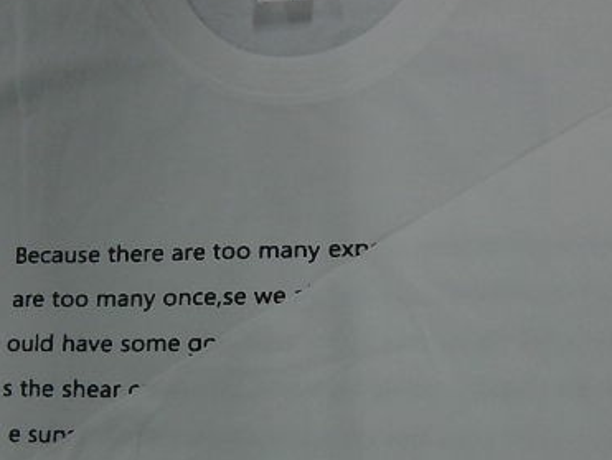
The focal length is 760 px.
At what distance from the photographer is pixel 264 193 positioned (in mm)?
388

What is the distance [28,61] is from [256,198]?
0.148 meters

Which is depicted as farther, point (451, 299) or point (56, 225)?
point (56, 225)

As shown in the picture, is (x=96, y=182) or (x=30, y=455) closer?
(x=30, y=455)

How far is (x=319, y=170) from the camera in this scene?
38.7cm

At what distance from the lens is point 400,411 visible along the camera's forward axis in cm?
35.6

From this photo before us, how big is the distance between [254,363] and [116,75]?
0.170 m

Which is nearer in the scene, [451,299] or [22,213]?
[451,299]

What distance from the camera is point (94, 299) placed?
15.29 inches

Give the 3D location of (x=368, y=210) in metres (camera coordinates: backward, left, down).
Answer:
(-0.380, -0.031, -0.010)

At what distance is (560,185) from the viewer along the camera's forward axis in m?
0.369

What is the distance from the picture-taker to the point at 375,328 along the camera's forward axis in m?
0.366

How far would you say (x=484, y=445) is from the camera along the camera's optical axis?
13.67 inches

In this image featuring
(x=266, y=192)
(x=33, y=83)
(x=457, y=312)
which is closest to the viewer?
(x=457, y=312)

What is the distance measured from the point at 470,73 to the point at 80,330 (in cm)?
23.6

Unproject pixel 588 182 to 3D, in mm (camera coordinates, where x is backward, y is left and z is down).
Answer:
(-368, -136, -23)

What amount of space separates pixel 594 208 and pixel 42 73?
0.962 feet

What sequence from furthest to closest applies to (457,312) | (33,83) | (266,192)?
(33,83) > (266,192) > (457,312)

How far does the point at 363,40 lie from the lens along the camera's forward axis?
39.8 centimetres

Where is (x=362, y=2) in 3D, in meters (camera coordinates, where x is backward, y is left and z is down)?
(-0.403, -0.029, -0.117)

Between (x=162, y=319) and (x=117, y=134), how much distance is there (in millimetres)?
101

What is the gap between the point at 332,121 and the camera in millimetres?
392

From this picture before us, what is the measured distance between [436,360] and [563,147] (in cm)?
12.1
